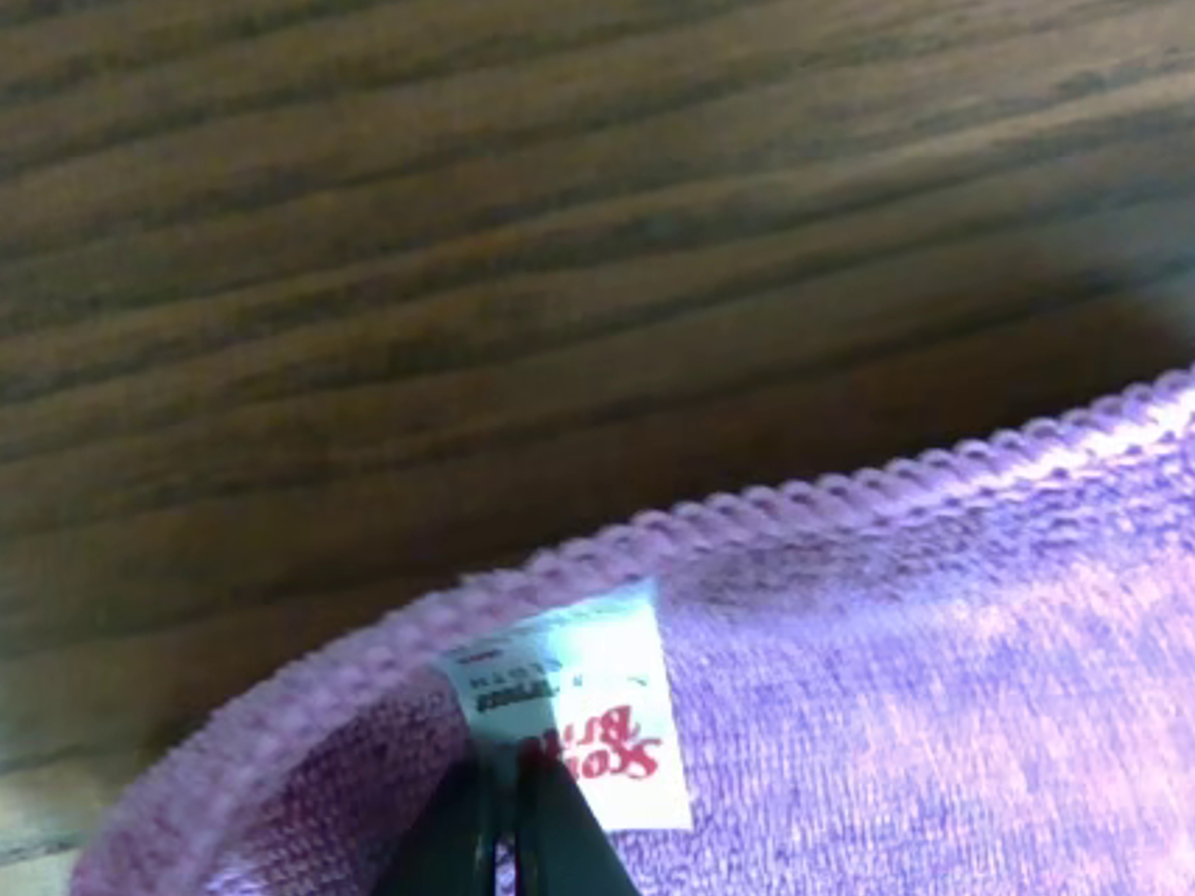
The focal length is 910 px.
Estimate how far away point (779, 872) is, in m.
0.099
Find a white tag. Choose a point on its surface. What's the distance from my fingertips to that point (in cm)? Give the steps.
Where the fingertips would meet: at (489, 805), depth ≈ 9.5 cm
White tag: at (558, 681), depth ≈ 8.9 cm
Ahead = object depth − fingertip depth = 8.9 − 9.5 = -0.6 cm
Right of the fingertips ≈ 0.7 cm
Down from the fingertips ≈ -1.4 cm
Distance = √(ahead² + right² + down²) = √((-0.6)² + 0.7² + (-1.4)²) = 1.7 cm
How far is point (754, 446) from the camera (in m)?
0.089
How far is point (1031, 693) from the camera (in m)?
0.097
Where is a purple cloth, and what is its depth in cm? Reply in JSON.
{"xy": [1031, 637], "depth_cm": 9.4}
